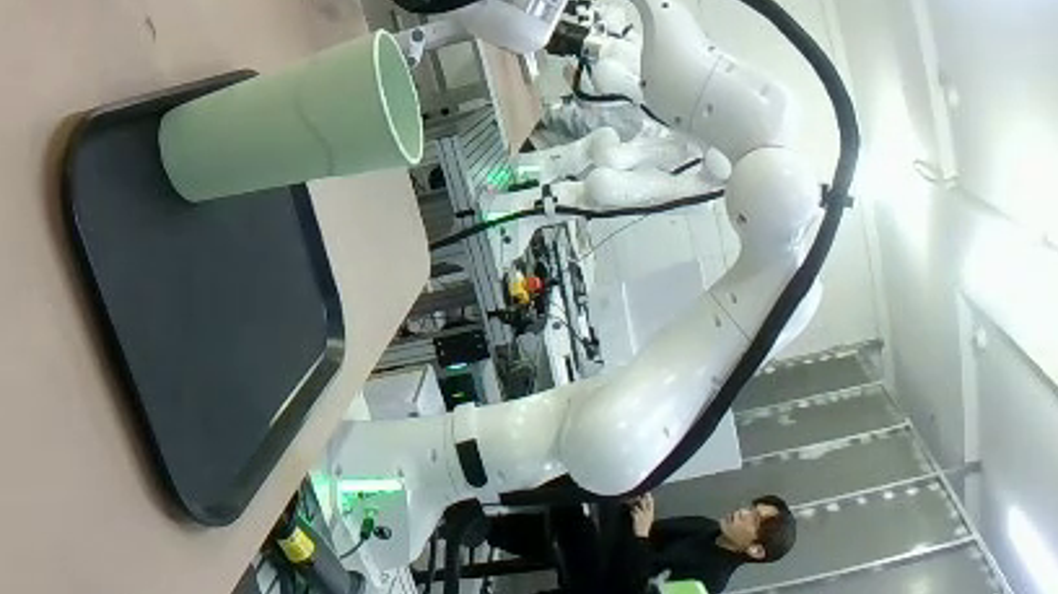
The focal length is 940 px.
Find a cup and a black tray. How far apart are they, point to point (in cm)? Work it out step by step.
Cup: pixel (338, 112), depth ≈ 54.9 cm
Black tray: pixel (216, 302), depth ≈ 63.3 cm
Difference in the image plane ≈ 14.3 cm
Depth difference = 63.3 − 54.9 = 8.4 cm
Straight-line distance = √(difference in the image plane² + depth difference²) = √(14.3² + 8.4²) = 16.6 cm
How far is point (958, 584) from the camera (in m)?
3.457
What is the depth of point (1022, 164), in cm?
298.5
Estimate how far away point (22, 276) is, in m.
0.446
